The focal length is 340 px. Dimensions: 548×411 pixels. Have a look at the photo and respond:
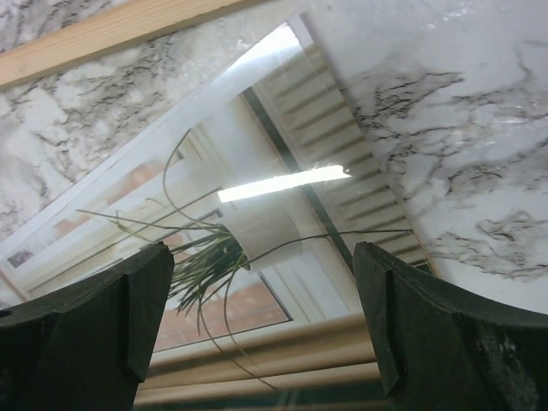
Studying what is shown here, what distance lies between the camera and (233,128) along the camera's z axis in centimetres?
19.8

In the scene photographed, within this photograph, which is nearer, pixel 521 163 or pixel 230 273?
pixel 521 163

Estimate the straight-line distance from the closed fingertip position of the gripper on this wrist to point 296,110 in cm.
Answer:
8.1

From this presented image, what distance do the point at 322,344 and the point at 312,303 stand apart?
0.127ft

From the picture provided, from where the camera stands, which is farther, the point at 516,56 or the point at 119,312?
the point at 516,56

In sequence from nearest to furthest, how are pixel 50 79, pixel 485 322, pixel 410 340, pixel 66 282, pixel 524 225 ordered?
pixel 485 322, pixel 410 340, pixel 524 225, pixel 50 79, pixel 66 282

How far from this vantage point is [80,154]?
0.823ft

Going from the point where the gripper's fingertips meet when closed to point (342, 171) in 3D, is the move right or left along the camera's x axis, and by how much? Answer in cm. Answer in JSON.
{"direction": "right", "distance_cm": 4.3}

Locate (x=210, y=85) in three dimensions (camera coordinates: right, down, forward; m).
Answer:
(-0.038, -0.070, 0.192)

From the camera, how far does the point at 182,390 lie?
1.120 ft

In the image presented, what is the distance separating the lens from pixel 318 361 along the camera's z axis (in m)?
0.258

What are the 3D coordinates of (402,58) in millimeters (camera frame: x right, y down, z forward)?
(60, -71, 159)

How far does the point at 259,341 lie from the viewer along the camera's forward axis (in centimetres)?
27.0

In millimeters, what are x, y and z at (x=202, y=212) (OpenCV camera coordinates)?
(-51, 4, 232)

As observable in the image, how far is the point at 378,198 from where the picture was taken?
189mm

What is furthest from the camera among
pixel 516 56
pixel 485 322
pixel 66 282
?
pixel 66 282

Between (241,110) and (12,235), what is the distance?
0.280m

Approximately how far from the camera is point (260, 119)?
19.0cm

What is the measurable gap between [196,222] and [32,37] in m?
0.162

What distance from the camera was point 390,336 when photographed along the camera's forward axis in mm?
107

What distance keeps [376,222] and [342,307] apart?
7.0cm

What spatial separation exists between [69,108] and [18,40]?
0.052 metres

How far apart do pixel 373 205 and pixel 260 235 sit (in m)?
0.076

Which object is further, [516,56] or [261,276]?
[261,276]

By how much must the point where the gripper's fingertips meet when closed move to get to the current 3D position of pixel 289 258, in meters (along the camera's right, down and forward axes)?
(0.015, 0.014, 0.076)

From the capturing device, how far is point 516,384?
0.182 feet

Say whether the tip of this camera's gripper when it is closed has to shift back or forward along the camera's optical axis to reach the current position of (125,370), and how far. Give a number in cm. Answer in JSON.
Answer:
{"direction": "back", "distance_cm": 4.6}
